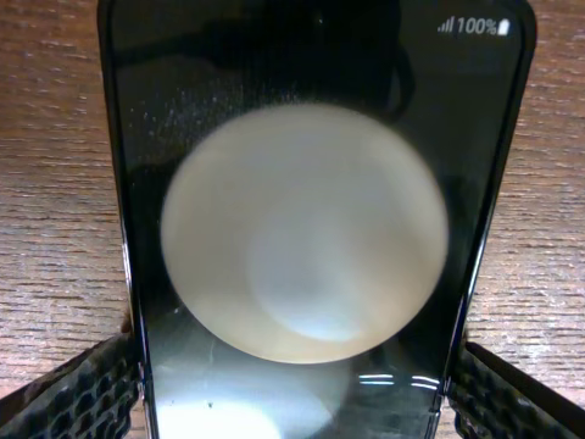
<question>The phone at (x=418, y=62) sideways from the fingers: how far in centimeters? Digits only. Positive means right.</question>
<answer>2.1</answer>
